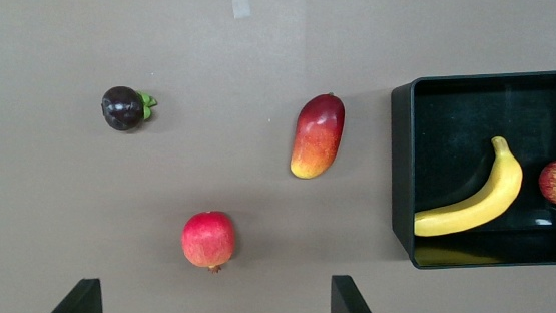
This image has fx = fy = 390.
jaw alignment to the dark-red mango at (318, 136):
Right by 0.109 metres; up by 0.033 metres
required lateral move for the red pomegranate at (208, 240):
Left
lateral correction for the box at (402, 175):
Right
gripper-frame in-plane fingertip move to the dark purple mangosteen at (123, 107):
Left by 0.151 metres; up by 0.072 metres
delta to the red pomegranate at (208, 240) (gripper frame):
Left by 0.038 metres; down by 0.108 metres; forward by 0.358 metres
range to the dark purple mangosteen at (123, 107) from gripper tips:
0.401 metres
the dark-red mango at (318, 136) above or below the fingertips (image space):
Above
